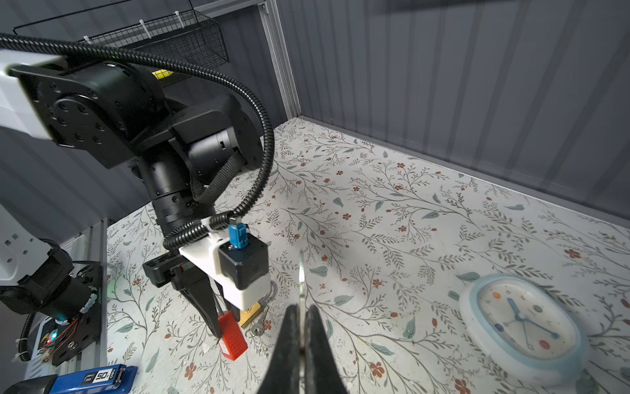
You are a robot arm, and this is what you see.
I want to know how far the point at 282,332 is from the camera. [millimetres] 77
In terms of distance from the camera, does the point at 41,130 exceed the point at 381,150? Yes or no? no
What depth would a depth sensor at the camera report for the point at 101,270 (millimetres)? 515
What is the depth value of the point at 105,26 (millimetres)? 523
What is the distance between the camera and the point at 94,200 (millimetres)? 647
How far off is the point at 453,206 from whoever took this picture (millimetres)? 417
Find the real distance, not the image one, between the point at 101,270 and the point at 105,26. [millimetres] 540
